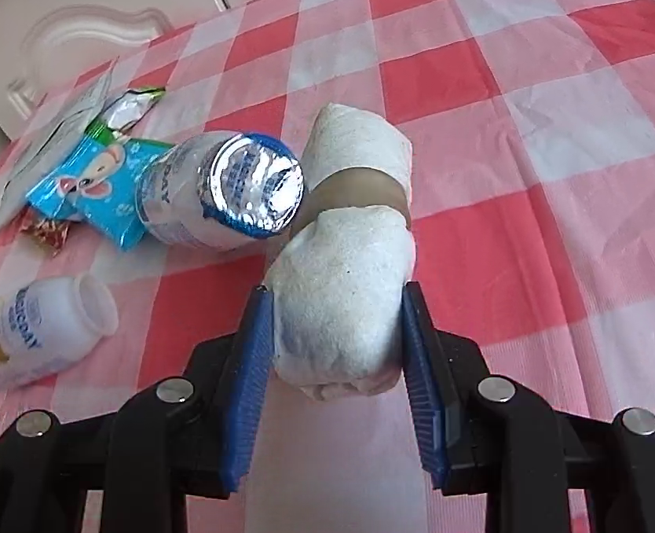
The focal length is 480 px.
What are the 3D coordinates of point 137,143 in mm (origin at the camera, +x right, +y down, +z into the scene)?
(-112, -69, 260)

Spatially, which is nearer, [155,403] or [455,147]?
[155,403]

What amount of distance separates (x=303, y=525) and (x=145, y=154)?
20.7cm

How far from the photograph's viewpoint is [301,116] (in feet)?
0.798

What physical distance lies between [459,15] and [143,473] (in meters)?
0.272

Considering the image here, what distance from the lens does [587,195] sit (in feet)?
0.498

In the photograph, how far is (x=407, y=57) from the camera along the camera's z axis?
23.8cm

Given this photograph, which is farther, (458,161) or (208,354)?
(458,161)

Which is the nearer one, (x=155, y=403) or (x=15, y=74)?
(x=155, y=403)

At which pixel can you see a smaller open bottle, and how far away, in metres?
(30,332), 0.175 metres

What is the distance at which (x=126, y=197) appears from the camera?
0.234 metres

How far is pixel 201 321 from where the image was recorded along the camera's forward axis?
190mm

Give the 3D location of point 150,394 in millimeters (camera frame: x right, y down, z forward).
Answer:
(-32, 24, 83)

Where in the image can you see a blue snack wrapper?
(93, 191)

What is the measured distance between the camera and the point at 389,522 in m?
0.122

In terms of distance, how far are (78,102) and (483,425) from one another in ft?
1.088

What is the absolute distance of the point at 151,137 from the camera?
0.974 feet

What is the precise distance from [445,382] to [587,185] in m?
0.110

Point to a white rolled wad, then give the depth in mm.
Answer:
(344, 270), 118 mm

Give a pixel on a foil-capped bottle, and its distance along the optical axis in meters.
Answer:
[218, 199], 0.130 meters

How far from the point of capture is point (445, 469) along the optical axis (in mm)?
71
